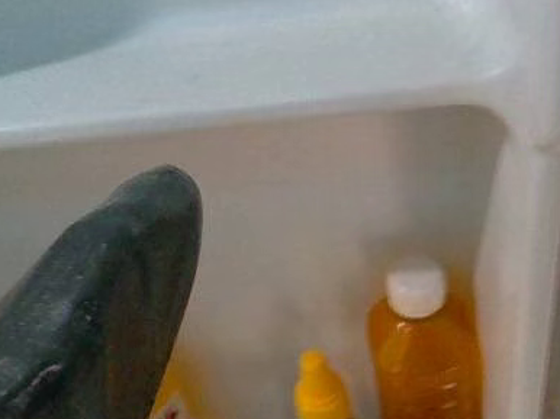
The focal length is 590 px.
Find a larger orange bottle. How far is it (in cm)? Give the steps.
Pixel: (422, 370)
Edge pixels: (375, 368), (478, 351)
Size in the image = sqrt((478 - 375)^2 + (368 - 351)^2) = 104 px
Real size ≈ 5.6 cm
Depth = focal length * real size / size in the image = 590 * 5.6 / 104 = 31.8 cm
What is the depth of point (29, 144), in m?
0.20
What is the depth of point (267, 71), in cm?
20.3
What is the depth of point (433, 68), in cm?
19.0
